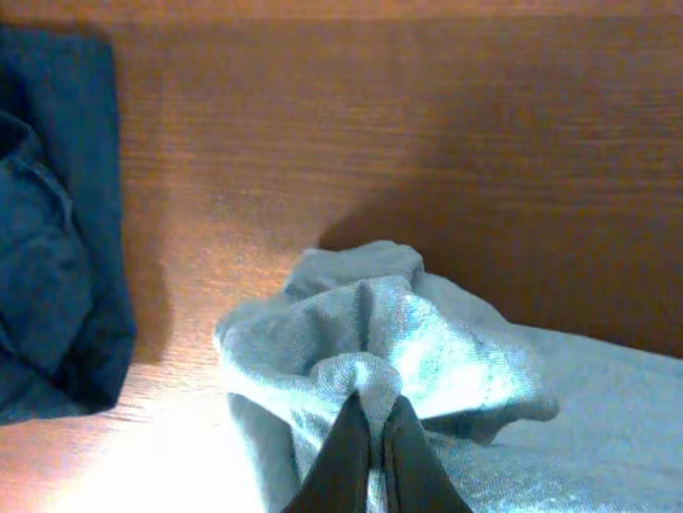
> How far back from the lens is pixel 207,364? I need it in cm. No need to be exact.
33
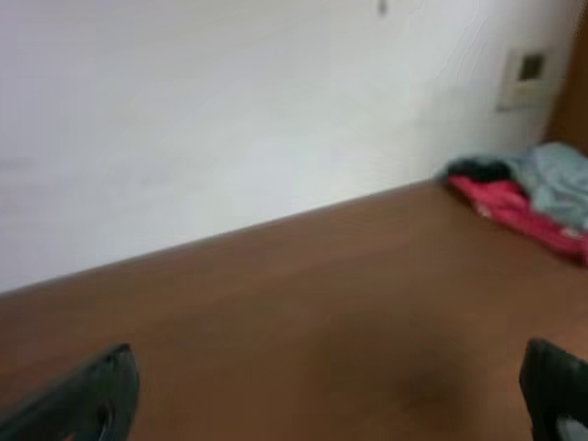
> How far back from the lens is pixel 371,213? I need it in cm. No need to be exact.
71
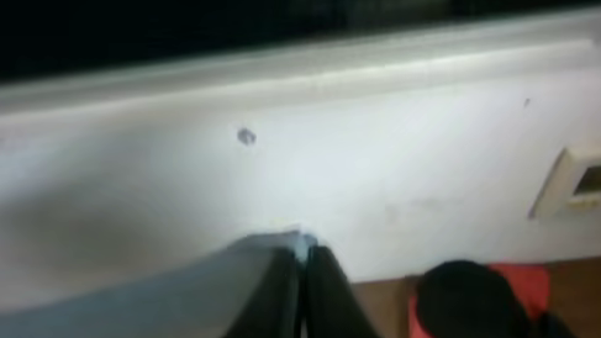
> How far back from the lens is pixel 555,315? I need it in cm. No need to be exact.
55
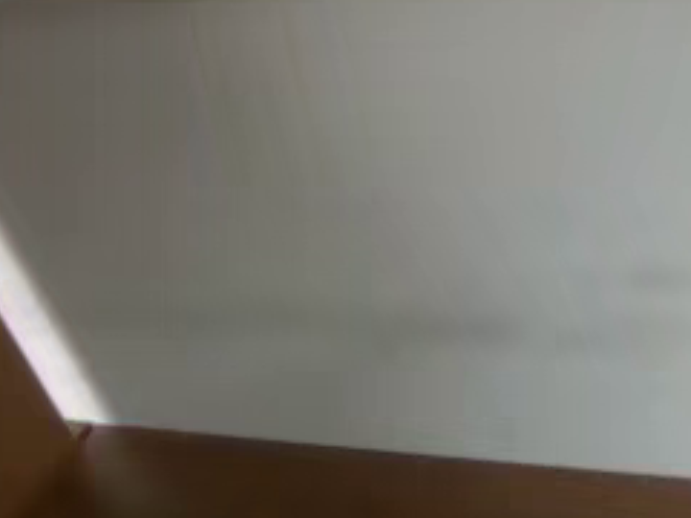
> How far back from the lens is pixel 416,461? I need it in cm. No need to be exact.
72
